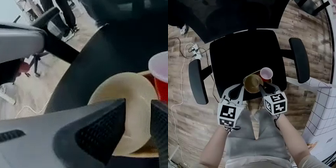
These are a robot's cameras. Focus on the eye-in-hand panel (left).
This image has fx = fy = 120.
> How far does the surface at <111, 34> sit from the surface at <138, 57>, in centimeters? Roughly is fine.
18 cm
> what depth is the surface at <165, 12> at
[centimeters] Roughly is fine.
27 cm
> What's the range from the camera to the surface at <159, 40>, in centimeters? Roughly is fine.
24 cm
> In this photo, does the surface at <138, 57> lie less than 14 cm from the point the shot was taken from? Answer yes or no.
no
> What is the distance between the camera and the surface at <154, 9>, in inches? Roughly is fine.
11 in
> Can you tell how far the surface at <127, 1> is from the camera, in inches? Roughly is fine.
12 in
